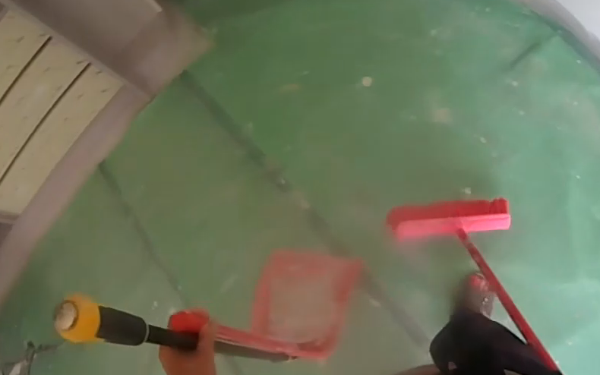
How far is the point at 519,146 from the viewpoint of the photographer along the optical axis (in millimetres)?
1305

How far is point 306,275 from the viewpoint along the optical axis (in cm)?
119.7

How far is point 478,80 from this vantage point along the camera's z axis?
138.9cm

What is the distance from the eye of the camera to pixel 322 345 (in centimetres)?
114.7

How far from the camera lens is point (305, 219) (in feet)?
4.70

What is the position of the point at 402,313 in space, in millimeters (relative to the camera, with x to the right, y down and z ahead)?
(291, 358, 1281)

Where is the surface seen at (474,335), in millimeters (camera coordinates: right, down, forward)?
(138, 116, 339)

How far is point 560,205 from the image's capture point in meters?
1.22

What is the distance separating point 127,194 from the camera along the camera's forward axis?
64.27 inches

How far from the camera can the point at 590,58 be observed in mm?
1277

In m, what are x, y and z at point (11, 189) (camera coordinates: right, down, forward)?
(-1.443, -0.063, 2.015)

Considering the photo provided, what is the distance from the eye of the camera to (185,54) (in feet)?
5.55

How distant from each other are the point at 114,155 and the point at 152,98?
0.834ft
